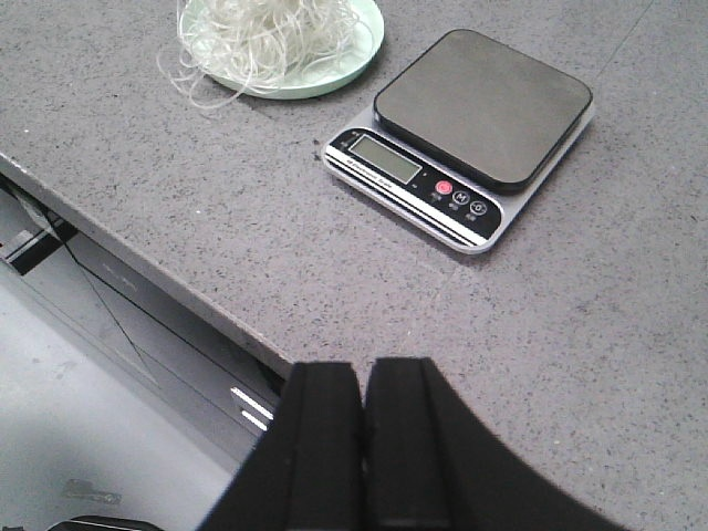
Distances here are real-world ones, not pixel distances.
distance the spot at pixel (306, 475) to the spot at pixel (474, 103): 40 centimetres
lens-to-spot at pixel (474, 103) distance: 43 centimetres
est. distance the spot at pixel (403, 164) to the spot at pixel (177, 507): 92 centimetres
